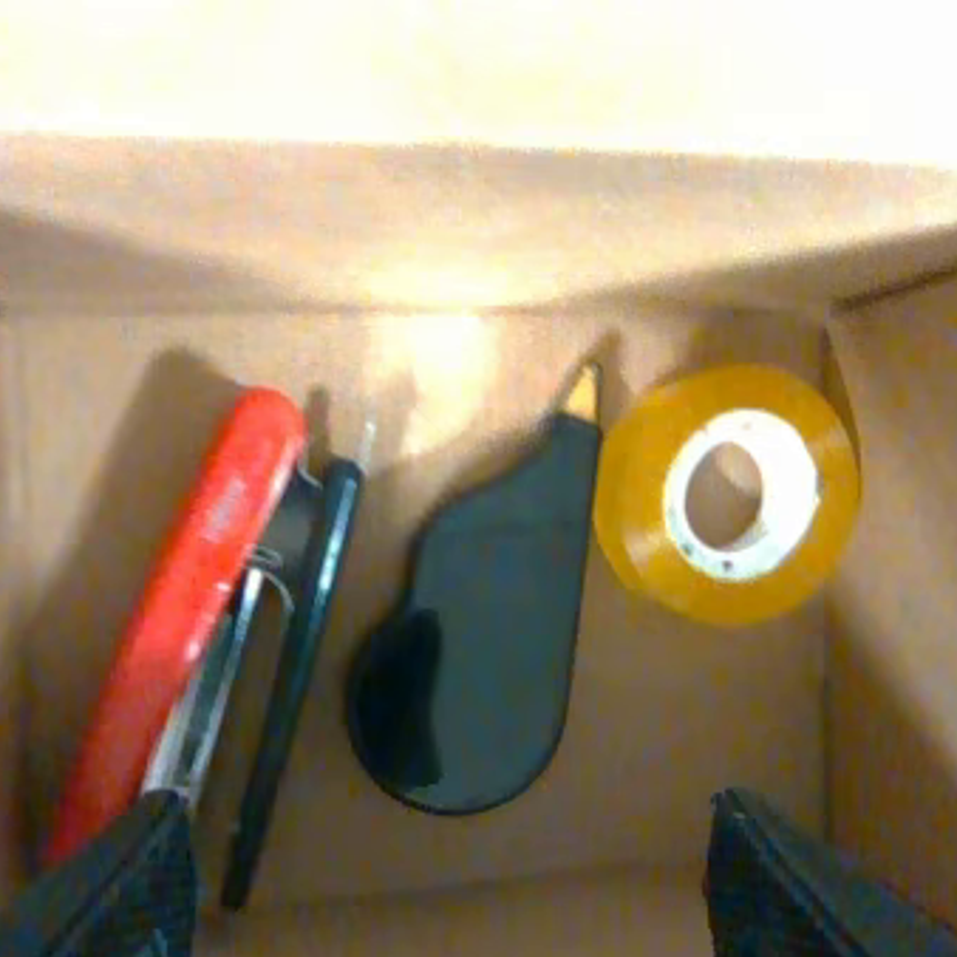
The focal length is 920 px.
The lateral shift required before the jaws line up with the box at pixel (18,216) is 6.0 cm to the left.
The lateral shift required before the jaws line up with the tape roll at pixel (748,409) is 6.2 cm to the right.
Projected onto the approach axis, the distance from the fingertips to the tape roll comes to 11.6 cm.
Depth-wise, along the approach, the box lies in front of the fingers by 5.8 cm.
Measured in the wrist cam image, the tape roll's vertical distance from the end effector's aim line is 0.5 cm up.
